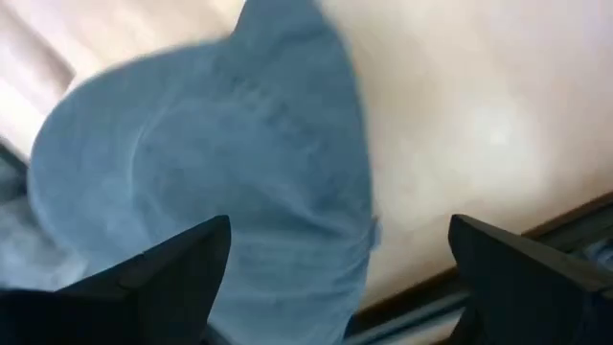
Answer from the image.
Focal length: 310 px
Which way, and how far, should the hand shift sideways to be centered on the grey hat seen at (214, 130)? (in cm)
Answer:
Maybe 6.6 centimeters to the left.
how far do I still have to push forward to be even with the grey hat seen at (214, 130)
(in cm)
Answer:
8.2 centimeters.
